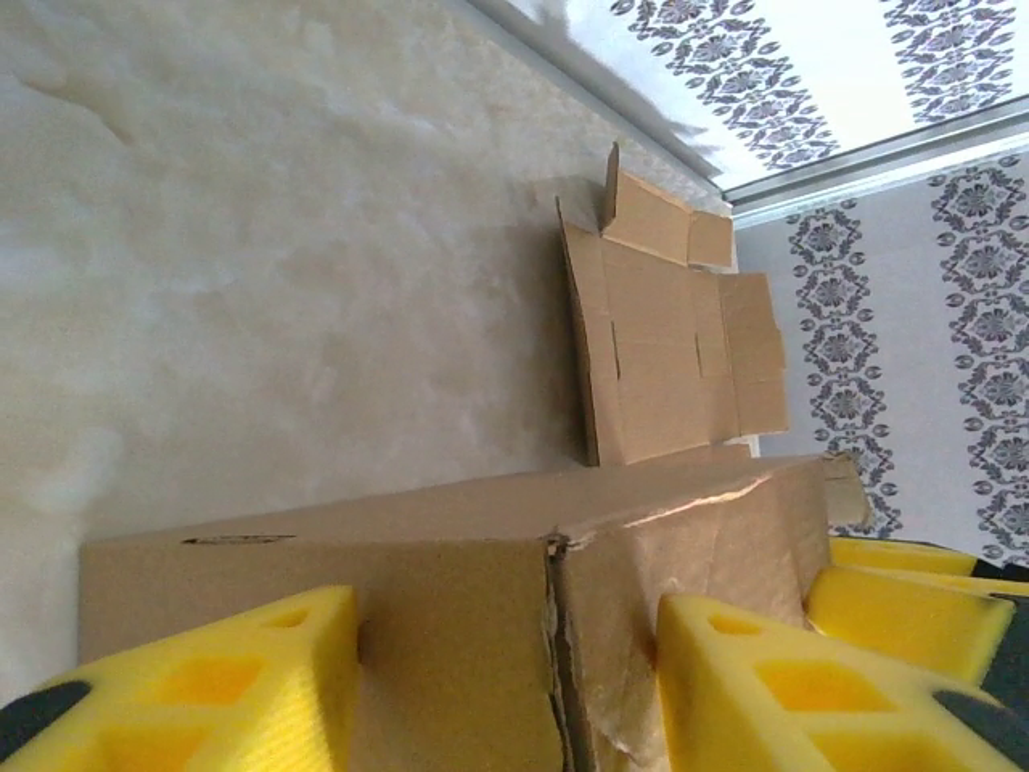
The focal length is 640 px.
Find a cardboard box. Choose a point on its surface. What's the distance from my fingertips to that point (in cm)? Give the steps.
Where the fingertips would meet: pixel (509, 622), depth ~ 9.4 cm
Cardboard box: pixel (668, 346), depth ~ 47.2 cm
Forward = object depth - fingertip depth = 47.2 - 9.4 = 37.8 cm
Right of the fingertips ~ 12.2 cm
Down from the fingertips ~ -6.8 cm
Total distance = sqrt(forward**2 + right**2 + down**2) = sqrt(37.8**2 + 12.2**2 + (-6.8)**2) = 40.3 cm
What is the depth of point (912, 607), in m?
0.144
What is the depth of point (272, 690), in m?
0.063
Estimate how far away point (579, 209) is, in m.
0.401
